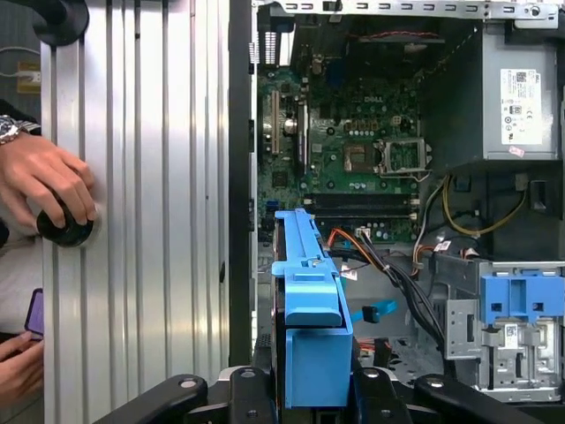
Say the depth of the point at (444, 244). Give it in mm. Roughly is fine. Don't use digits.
Four hundred twenty-three millimetres.
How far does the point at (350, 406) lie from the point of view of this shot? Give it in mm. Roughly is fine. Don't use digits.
One hundred nine millimetres.
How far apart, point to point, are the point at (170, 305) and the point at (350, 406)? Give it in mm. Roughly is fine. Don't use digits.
Four hundred forty-one millimetres.
